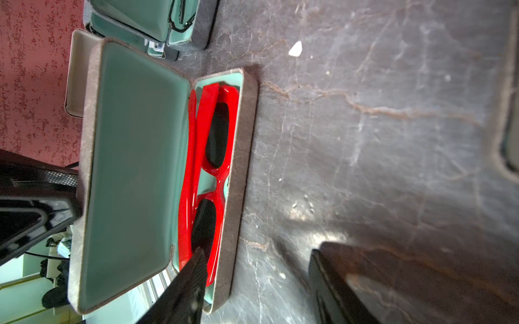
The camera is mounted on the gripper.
The arm brings its fingertips to the lid located at x=136, y=109 by translating the gripper 8.5 centimeters to the left, 6.0 centimeters up and 6.5 centimeters forward.
